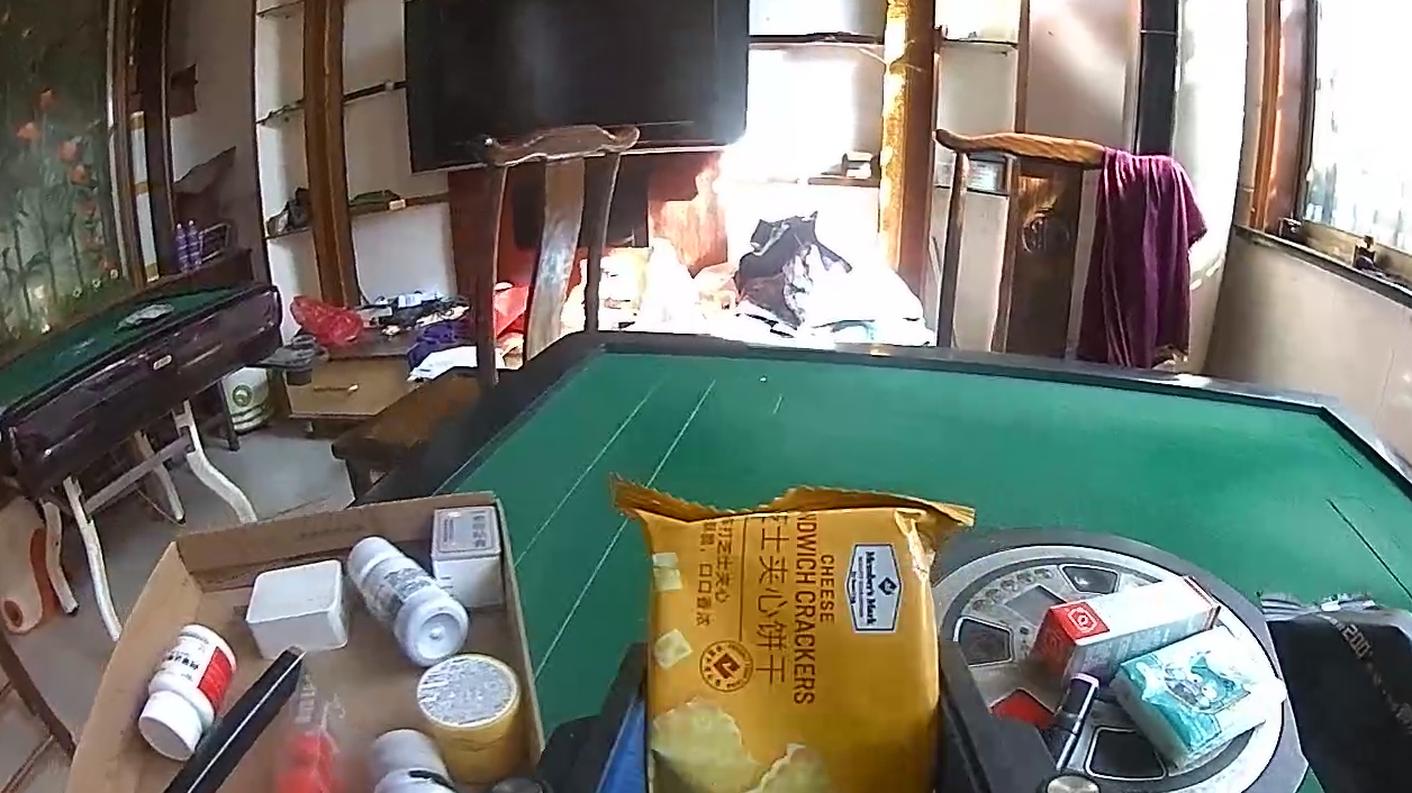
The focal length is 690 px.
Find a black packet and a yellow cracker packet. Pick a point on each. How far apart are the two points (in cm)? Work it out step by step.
Black packet: at (1368, 675), depth ≈ 14.2 cm
Yellow cracker packet: at (794, 680), depth ≈ 10.3 cm
Difference across the image ≈ 16.7 cm
Depth difference = 14.2 − 10.3 = 3.9 cm
Total distance = √(difference across the image² + depth difference²) = √(16.7² + 3.9²) = 17.1 cm
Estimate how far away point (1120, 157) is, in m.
1.078
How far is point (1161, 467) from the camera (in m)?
0.489
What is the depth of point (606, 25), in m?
1.768
